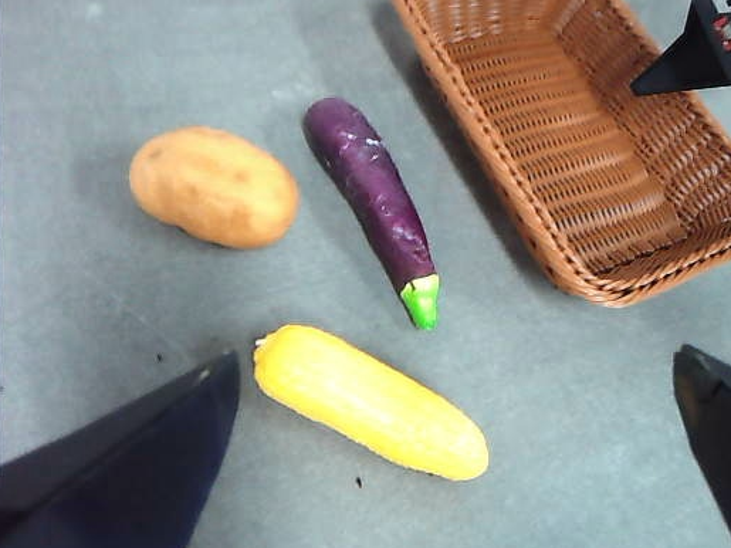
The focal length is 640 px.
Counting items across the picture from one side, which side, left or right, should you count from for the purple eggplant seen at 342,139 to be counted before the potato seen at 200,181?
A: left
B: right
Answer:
B: right
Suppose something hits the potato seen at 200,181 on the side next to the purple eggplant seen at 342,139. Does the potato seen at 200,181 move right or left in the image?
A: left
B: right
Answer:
A: left
